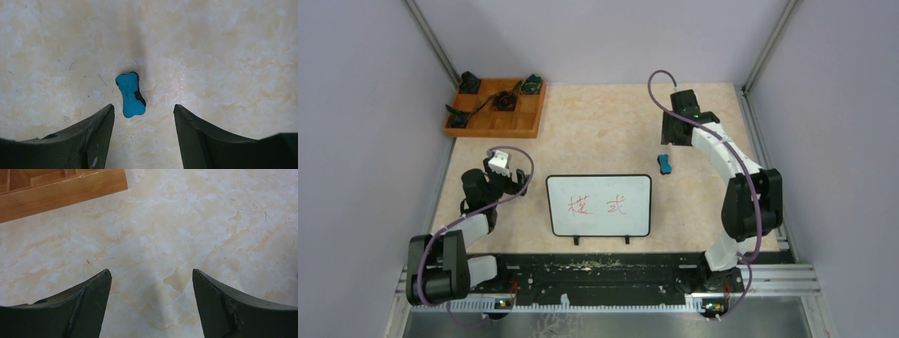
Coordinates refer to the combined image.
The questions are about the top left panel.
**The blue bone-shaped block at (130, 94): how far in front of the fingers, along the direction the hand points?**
0.066 m

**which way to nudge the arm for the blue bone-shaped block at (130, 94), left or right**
left

